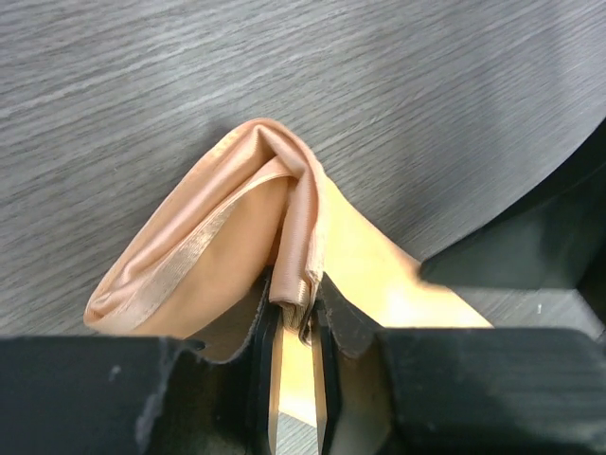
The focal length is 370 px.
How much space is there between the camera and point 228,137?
132 mm

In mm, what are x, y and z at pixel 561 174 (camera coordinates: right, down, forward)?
(109, -23, 155)

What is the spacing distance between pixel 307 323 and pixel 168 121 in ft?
0.274

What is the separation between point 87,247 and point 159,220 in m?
0.024

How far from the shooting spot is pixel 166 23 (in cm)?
11.9

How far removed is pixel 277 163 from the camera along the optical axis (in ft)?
0.435

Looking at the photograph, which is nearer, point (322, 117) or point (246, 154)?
point (246, 154)

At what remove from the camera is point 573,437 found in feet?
0.096

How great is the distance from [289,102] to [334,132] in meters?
0.024

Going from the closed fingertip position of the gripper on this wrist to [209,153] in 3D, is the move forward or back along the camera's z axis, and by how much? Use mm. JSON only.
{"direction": "back", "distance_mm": 20}

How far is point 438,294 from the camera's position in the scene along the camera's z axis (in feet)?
0.638

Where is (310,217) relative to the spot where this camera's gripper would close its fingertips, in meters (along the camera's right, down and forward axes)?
(0.005, -0.022, -0.019)

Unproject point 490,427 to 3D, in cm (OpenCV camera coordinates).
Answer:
(1.5, 1.6, 2.9)

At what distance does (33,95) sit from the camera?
106 mm

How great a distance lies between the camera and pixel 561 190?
0.150 metres

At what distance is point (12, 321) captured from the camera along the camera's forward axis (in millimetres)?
115

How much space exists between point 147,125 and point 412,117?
12.0cm

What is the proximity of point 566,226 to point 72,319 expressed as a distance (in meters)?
0.195

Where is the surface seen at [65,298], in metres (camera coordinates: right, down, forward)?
(-0.078, 0.022, 0.121)

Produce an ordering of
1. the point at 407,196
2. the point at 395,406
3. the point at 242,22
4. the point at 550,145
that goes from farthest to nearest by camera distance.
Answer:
the point at 550,145
the point at 407,196
the point at 242,22
the point at 395,406

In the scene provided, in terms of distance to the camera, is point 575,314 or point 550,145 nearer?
point 550,145

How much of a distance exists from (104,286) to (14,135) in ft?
0.169

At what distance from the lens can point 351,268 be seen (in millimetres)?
168

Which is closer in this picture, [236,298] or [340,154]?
[236,298]

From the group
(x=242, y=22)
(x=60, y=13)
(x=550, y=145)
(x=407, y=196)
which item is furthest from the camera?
(x=550, y=145)

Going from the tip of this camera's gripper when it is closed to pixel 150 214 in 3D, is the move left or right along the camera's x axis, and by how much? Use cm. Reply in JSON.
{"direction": "left", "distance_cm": 5.0}

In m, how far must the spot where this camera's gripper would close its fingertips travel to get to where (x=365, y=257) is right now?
0.039
